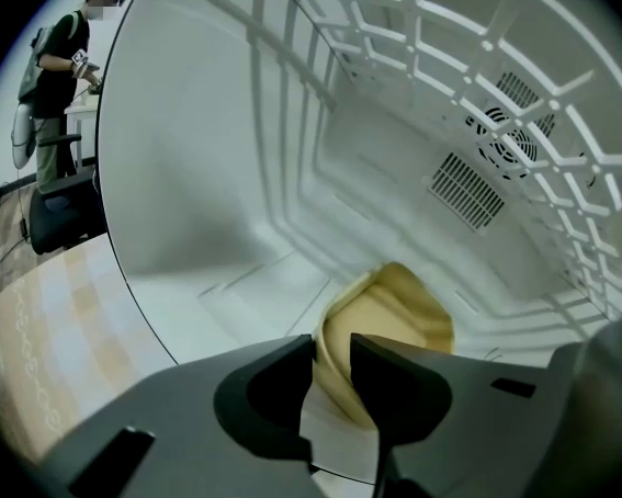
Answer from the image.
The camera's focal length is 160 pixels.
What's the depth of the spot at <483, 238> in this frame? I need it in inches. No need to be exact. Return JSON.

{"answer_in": 6}

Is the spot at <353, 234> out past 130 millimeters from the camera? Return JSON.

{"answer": true}

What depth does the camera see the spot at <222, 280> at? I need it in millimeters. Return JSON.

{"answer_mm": 153}

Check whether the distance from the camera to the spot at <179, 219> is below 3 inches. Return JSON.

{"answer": false}

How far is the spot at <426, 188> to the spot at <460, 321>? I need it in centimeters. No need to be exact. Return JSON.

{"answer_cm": 22}

